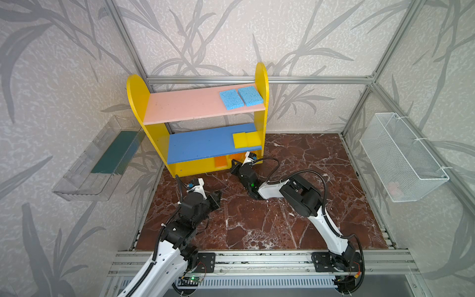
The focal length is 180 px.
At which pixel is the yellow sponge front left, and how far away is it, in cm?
(241, 141), 96.7 cm
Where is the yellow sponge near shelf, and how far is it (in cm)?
(254, 139), 97.4 cm
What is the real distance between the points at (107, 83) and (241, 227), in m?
0.831
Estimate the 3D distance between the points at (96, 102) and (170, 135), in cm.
38.6
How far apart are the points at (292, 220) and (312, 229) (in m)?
0.096
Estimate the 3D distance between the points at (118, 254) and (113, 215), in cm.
17.1
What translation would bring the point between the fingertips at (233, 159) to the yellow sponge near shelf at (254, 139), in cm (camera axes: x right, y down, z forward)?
11.4, -10.8, -1.9
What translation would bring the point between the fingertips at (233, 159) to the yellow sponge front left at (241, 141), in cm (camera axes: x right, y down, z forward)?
4.4, -10.0, -2.7
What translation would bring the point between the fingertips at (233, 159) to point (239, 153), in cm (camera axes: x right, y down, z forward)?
3.8, -3.7, -2.7
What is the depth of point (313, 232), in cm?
83.7
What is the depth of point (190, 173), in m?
1.054
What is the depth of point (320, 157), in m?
1.114
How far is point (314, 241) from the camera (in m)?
0.812
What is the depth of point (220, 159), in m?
1.080
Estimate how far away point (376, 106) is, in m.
0.981
